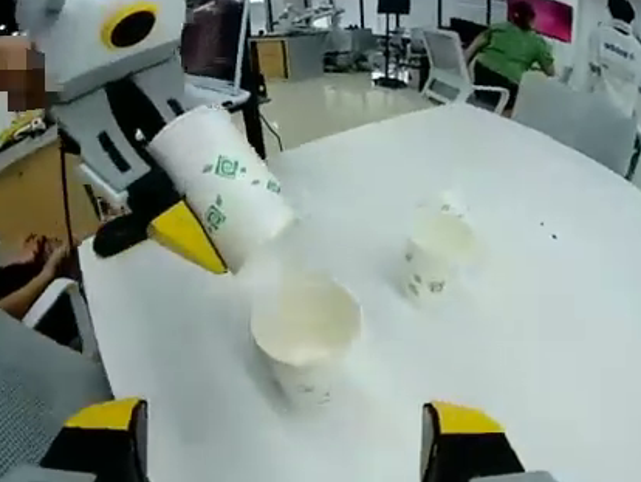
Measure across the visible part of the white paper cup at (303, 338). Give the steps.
Actual span: about 6.8 cm
Opposite edges: (266, 359), (360, 307)
Span in the image = sqrt((360 - 266)^2 + (359 - 307)^2) = 107 px
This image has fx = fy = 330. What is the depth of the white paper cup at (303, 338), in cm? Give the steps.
Distance from the camera = focal length * actual span / span in the image = 330 * 6.8 / 107 = 21.0 cm
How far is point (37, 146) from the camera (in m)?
1.214
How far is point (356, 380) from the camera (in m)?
0.272
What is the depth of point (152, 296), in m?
0.374
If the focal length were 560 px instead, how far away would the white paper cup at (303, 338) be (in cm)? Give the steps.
Distance from the camera = focal length * actual span / span in the image = 560 * 6.8 / 107 = 35.6 cm
